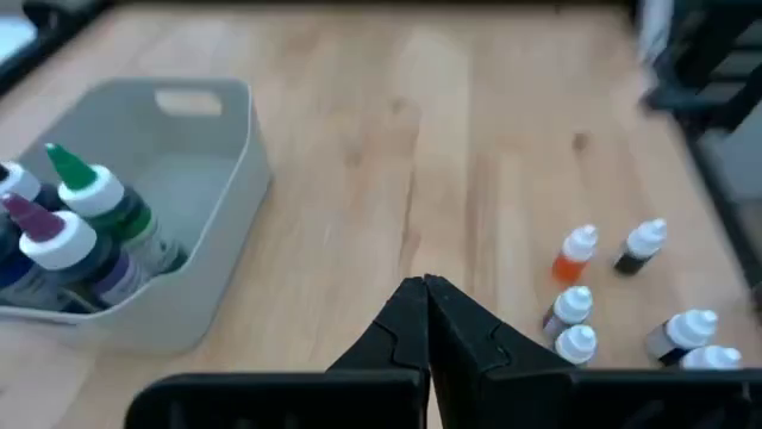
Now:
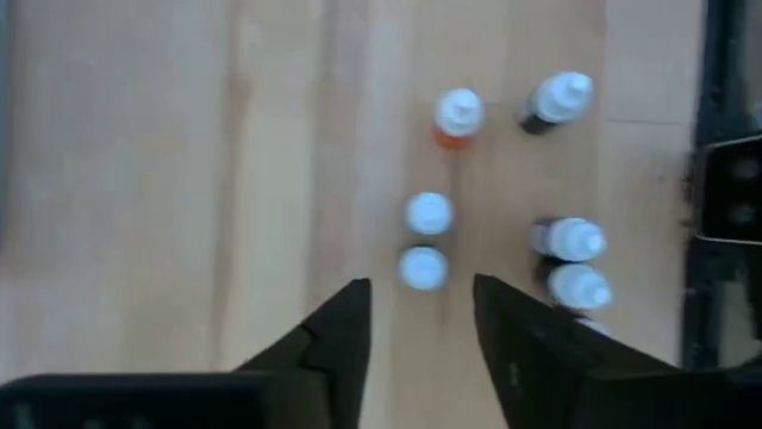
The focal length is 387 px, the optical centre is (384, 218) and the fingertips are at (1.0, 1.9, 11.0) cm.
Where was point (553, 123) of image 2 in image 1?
[641, 262]
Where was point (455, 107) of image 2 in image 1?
[581, 234]
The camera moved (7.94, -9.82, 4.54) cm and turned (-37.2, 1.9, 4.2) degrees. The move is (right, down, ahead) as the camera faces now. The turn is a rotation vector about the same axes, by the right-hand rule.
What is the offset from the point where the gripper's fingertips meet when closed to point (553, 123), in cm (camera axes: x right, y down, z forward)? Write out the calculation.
Same point in image 1: (641, 262)
Lens distortion: small
Corrected for the turn = (641, 262) rotated by (37.2, -1.9, -4.2) degrees = (657, -33)
Disparity in y = -33 − 123 = -156 px
Pixels from centre = -33 − 218 = -251 px
Depth = (focal length × move down − pixels from centre × move ahead) / disparity = (387 × (-9.82) − (-251) × 4.54) / (-156) = (-3800.34 − (-1139.54)) / (-156) = -2660.8 / (-156) = 17.1 cm
Right of the camera = (x − centre x) × depth / focal length = (553 − 384) × 17.1 / 387 = 7.5 cm
Down from the camera = (y − centre y) × depth / focal length = (123 − 218) × 17.1 / 387 = -4.2 cm
From the fingertips = (right, down, depth) − fingertips = (7.5, -4.2, 17.1) − (1.0, 1.9, 11.0) = (6.5, -6.1, 6.1) cm
If I closed now, would that point be between the fingertips? no
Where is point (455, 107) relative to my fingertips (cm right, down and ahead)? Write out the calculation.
Same point in image 1: (581, 234)
Lens distortion: small
Corrected for the turn = (581, 234) rotated by (37.2, -1.9, -4.2) degrees = (598, -68)
Disparity in y = -68 − 107 = -175 px
Pixels from centre = -68 − 218 = -286 px
Depth = (focal length × move down − pixels from centre × move ahead) / disparity = (387 × (-9.82) − (-286) × 4.54) / (-175) = (-3800.34 − (-1298.44)) / (-175) = -2501.9 / (-175) = 14.3 cm
Right of the camera = (x − centre x) × depth / focal length = (455 − 384) × 14.3 / 387 = 2.6 cm
Down from the camera = (y − centre y) × depth / focal length = (107 − 218) × 14.3 / 387 = -4.1 cm
From the fingertips = (right, down, depth) − fingertips = (2.6, -4.1, 14.3) − (1.0, 1.9, 11.0) = (1.6, -6.0, 3.3) cm
If I closed now, would that point be between the fingertips? no
